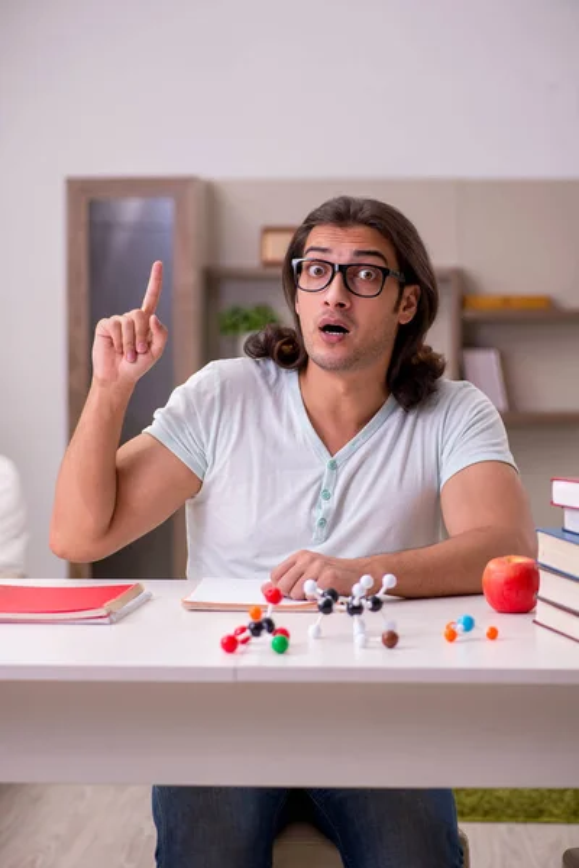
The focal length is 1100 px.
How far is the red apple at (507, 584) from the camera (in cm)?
139.2
